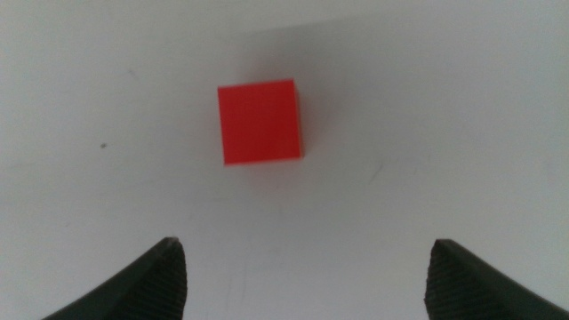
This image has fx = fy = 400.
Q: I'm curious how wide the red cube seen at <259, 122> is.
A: 0.047 meters
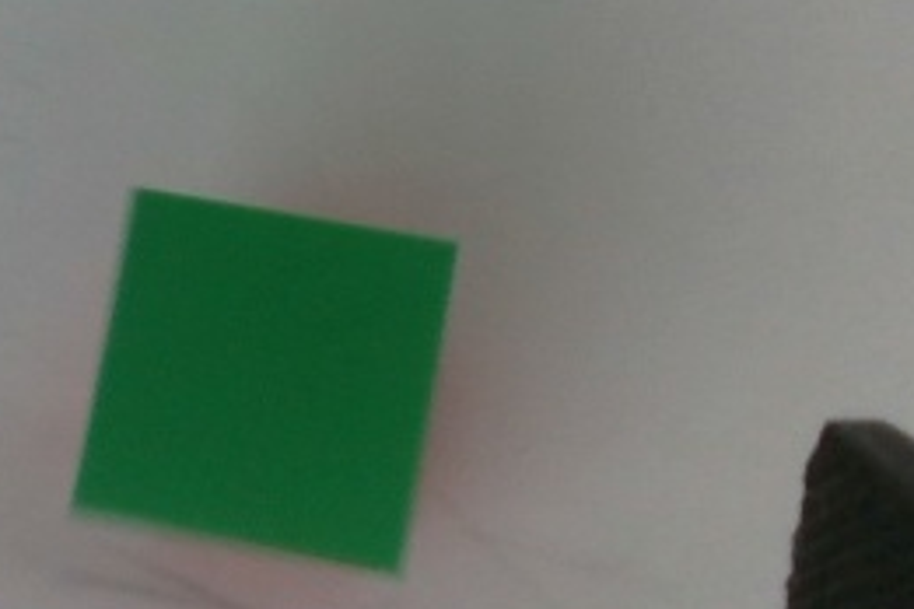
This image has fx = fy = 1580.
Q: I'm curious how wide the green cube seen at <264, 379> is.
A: 0.051 meters
